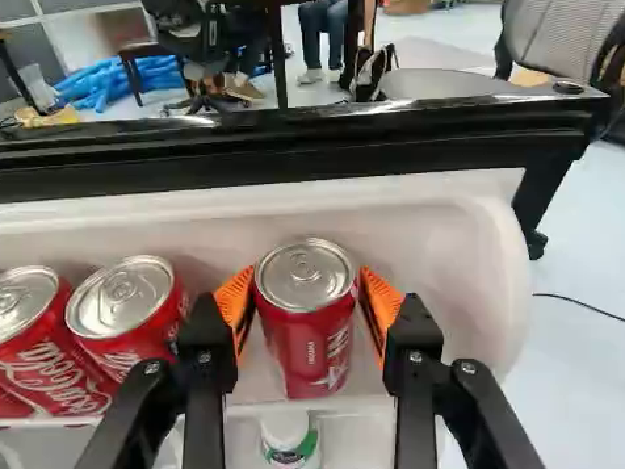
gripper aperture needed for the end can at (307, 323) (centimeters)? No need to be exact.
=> 5 centimeters wide.
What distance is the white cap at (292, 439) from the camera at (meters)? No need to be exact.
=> I'd estimate 0.26 meters.
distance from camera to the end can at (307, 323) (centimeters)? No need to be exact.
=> Roughly 16 centimeters.
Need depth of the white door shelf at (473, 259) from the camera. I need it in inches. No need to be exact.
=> 7 inches, roughly.
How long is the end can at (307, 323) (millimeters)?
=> I make the end can at (307, 323) about 100 millimeters.
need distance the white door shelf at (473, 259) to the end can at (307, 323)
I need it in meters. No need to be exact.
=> Close to 0.10 meters.
